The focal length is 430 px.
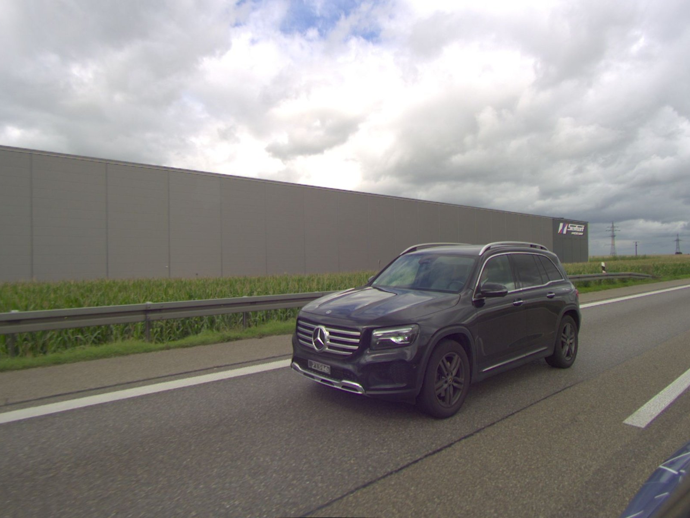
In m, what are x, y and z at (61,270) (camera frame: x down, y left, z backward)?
(1.17, 31.78, -46.76)

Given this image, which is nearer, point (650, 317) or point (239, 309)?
point (239, 309)

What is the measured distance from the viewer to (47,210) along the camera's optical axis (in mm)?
45903

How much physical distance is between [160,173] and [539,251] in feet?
184

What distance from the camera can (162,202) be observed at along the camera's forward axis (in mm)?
54311

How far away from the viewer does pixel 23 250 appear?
4446 centimetres

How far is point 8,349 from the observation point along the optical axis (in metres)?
10.5

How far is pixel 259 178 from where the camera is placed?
210ft

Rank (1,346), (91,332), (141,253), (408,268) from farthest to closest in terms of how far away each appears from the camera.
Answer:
(141,253), (91,332), (1,346), (408,268)

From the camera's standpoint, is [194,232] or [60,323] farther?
[194,232]

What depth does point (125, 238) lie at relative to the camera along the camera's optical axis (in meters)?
51.3

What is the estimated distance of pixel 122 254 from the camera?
51052 millimetres

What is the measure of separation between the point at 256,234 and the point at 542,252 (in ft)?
197

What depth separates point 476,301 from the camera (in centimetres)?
455

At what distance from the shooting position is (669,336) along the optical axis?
828 cm

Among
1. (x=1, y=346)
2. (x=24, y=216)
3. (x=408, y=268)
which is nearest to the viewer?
(x=408, y=268)

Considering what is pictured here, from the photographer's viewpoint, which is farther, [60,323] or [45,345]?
[45,345]

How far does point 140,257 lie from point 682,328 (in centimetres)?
5412

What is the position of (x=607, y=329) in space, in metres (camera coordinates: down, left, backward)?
(1.39, -5.40, -9.05)

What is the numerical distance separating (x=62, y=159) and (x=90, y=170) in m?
2.87

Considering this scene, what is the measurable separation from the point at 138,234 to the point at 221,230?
1123 cm

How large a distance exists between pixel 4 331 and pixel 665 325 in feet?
40.7

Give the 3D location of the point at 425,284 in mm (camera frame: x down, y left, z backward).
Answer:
(356, -1178, -6372)
